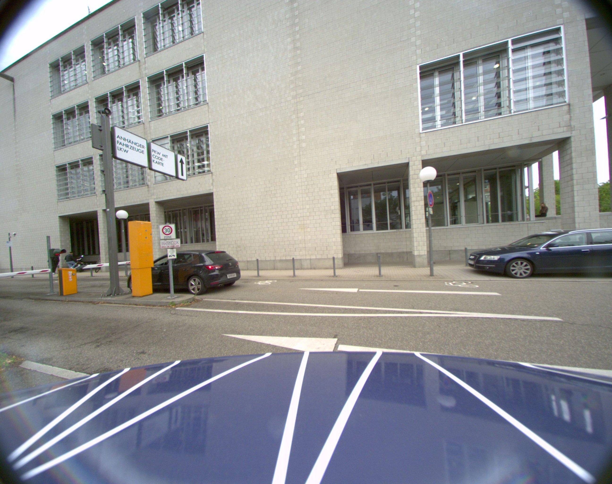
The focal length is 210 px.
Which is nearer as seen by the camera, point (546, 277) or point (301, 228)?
point (546, 277)

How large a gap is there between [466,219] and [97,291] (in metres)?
17.9

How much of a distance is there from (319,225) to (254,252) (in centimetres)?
403

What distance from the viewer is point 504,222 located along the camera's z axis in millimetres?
10941

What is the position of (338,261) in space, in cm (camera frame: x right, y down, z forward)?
(157, 82, 1064)

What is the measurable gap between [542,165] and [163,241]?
1002 inches

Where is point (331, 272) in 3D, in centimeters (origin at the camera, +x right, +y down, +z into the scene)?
(118, 135, 1028)

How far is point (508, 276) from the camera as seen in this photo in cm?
693

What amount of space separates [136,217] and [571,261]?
86.3 feet

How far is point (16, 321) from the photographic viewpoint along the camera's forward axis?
5.47 meters

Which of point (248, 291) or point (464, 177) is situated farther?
point (464, 177)

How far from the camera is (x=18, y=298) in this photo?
8387mm

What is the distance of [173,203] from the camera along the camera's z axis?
14.8 metres

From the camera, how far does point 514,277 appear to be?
673 cm

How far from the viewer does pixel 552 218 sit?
12228 mm

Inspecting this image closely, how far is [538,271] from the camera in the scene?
662 cm

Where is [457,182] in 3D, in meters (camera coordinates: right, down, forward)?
(10.23, -4.23, 14.61)

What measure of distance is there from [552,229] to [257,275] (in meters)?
16.6

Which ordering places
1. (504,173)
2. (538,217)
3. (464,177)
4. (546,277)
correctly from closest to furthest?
(546,277), (538,217), (504,173), (464,177)

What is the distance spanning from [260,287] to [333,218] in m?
4.86

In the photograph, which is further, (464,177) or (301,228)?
(464,177)

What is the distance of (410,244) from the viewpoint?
11.9m

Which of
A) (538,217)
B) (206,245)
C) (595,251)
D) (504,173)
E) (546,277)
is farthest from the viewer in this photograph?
(206,245)
